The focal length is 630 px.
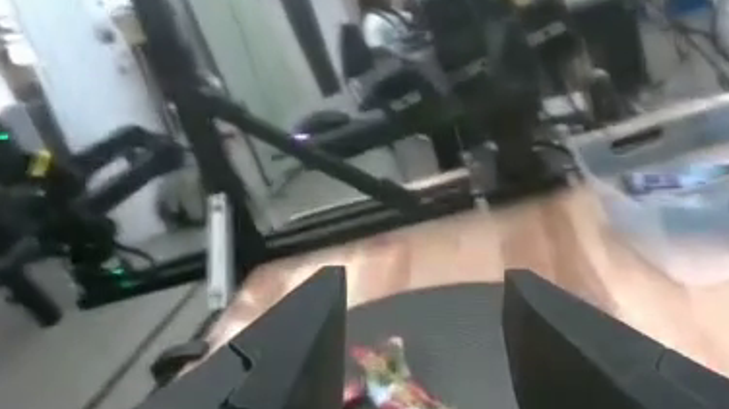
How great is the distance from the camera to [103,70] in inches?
174.22

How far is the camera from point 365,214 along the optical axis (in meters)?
0.816

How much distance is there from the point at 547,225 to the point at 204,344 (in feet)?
1.220

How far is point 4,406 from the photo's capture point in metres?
2.619

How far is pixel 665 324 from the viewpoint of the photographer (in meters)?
0.435

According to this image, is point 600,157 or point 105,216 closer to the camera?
point 600,157

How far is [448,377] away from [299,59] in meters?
4.051

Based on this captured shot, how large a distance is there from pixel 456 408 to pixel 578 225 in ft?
0.896

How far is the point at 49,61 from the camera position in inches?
166.08

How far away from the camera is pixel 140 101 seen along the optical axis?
15.036ft

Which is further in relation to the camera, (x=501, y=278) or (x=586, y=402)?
(x=501, y=278)

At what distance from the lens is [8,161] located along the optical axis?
2.671 feet

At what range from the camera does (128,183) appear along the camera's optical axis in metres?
0.935

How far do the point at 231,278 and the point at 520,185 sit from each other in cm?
36.6

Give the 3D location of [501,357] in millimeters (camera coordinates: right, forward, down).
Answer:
(99, 460, 111)

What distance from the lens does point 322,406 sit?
0.268 feet

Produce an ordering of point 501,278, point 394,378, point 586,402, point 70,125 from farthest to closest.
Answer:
point 70,125, point 501,278, point 394,378, point 586,402

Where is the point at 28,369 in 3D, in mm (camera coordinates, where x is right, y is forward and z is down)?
(-1540, 2899, 752)

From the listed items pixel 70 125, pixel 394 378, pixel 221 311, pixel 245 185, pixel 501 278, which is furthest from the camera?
pixel 70 125

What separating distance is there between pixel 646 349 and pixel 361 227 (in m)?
0.729

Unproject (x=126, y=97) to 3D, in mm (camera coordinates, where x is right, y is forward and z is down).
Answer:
(-1716, 4519, -774)

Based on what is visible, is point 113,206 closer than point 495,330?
No

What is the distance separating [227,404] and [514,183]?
716 mm
